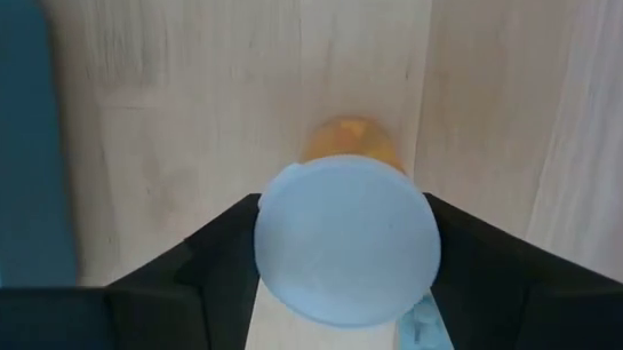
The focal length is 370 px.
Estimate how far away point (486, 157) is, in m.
0.142
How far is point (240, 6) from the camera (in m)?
0.142
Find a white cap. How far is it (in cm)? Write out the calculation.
Pixel: (348, 246)
Opposite edges: (255, 241), (439, 241)
Size in the image = 439 − 255 = 184 px
Physical size ≈ 4.2 cm
Depth = focal length × physical size ÷ size in the image = 370 × 4.2 ÷ 184 = 8.4 cm
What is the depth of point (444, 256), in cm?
8.6
